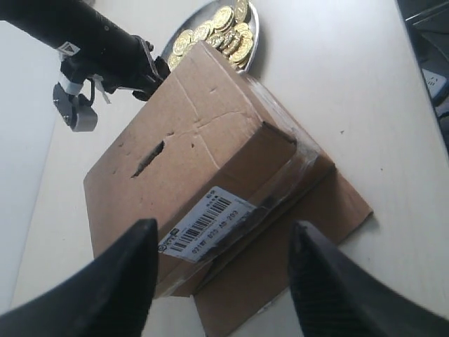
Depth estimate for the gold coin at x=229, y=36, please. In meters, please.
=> approx. 0.451m
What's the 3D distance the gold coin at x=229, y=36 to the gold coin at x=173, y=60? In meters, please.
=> approx. 0.114m
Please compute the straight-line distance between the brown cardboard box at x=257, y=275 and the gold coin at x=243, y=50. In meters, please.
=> approx. 0.255m
